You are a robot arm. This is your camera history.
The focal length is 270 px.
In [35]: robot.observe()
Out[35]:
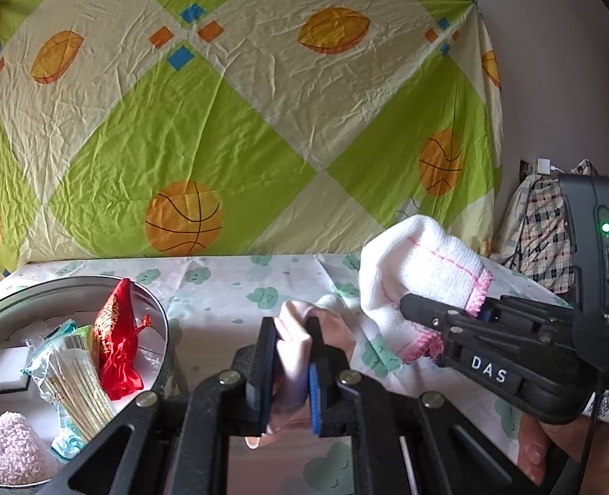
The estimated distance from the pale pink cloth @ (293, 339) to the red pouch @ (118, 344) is 6.9 inches.
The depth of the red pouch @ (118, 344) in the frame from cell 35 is 6.8 inches.
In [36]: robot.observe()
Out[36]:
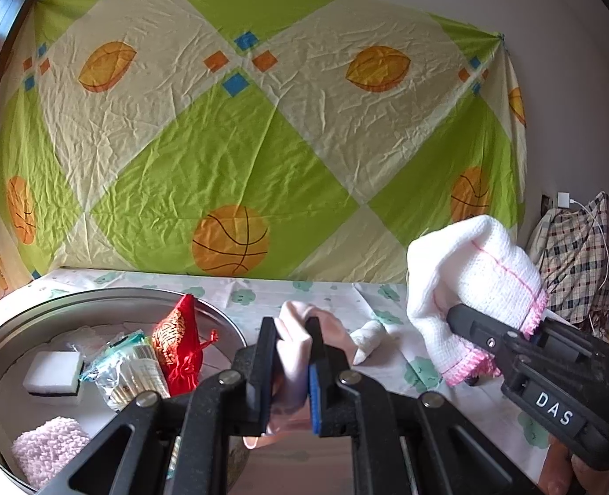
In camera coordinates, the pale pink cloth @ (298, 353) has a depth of 3.5 inches.
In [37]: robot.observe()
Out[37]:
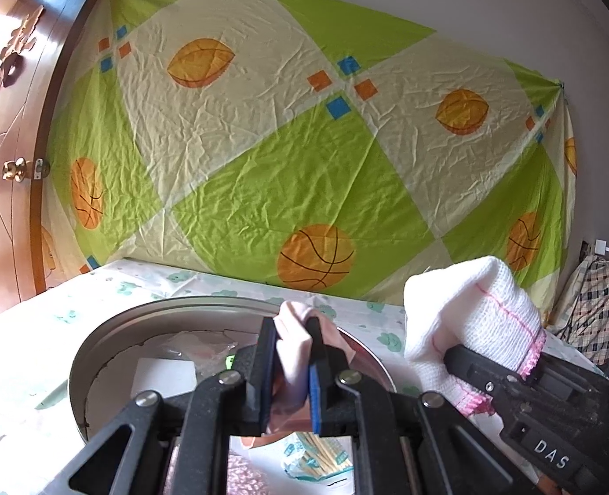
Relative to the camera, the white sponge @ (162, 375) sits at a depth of 7.5 inches.
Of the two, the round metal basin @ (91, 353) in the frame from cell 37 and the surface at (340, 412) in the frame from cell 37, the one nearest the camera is the surface at (340, 412) in the frame from cell 37.
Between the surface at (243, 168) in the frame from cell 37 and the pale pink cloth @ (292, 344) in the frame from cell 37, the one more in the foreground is the pale pink cloth @ (292, 344) in the frame from cell 37.
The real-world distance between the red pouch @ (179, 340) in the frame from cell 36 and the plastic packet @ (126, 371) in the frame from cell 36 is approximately 2.7 inches.
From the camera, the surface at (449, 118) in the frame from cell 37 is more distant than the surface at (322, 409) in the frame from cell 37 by 15.4 inches.
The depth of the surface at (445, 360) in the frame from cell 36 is 5.4 inches.
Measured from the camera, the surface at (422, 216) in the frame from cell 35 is 6.6 inches away.
